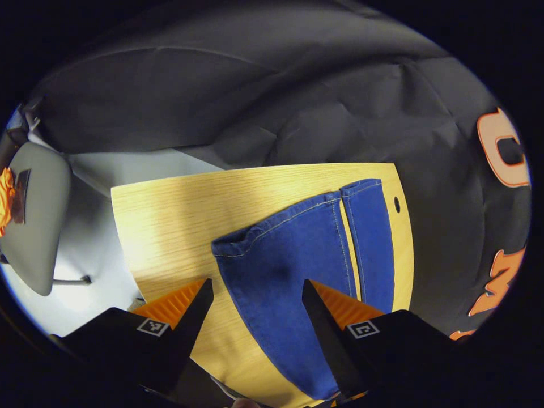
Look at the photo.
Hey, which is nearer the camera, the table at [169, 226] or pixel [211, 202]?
The table at [169, 226]
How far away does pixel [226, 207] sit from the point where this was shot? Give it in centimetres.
~17.7 centimetres
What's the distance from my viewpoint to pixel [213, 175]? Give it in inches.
~6.9 inches
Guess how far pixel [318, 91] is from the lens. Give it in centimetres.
~50.8 centimetres
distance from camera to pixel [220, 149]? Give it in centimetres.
~90.0 centimetres
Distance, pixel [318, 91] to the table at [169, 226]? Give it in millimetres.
~659 millimetres
